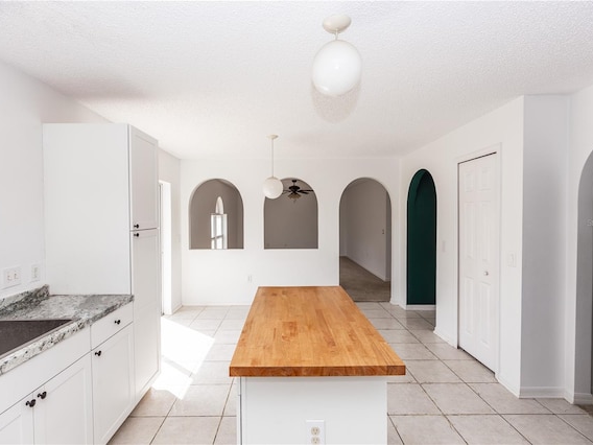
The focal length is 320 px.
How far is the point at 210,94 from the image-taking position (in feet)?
8.36

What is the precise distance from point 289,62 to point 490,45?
1169 millimetres

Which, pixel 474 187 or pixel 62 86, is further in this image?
pixel 474 187

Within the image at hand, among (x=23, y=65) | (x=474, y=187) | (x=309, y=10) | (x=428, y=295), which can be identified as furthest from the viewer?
(x=428, y=295)

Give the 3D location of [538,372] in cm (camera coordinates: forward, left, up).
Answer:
(273, -202, -125)

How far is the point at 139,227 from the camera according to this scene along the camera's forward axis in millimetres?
2435

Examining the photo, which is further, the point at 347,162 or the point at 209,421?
the point at 347,162

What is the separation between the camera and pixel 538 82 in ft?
7.87

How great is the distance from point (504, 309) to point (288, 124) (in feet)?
8.94

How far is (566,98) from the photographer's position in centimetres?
268

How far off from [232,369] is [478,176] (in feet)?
10.2

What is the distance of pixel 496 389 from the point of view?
2867 millimetres

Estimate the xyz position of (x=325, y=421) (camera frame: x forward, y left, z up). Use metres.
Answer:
(1.47, -0.13, -0.91)

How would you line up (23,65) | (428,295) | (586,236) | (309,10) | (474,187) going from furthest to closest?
1. (428,295)
2. (474,187)
3. (586,236)
4. (23,65)
5. (309,10)

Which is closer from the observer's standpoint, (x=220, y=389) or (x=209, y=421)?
(x=209, y=421)

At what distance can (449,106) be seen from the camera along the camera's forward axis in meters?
2.91

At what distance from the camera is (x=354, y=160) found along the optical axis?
18.1 ft

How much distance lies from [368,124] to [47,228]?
9.97 ft

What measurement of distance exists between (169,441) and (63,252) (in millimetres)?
1524

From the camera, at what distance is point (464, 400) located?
2.69 metres

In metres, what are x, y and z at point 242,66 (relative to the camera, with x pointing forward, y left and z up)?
(2.08, 0.35, 1.02)

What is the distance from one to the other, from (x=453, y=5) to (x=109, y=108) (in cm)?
277

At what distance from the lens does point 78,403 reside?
173 cm
